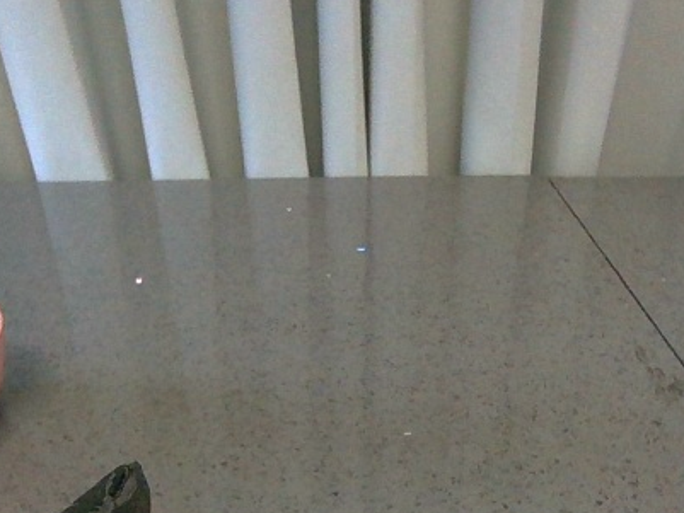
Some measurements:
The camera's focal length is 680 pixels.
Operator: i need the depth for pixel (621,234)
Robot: Around 592 millimetres.
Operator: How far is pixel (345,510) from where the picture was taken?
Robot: The camera is 304 millimetres from pixel (345,510).
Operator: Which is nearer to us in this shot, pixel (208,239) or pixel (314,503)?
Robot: The closer one is pixel (314,503).
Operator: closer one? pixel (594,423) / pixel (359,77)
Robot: Should be pixel (594,423).
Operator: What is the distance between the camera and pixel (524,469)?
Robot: 326 millimetres, roughly.
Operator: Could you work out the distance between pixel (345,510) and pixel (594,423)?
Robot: roughly 147 millimetres
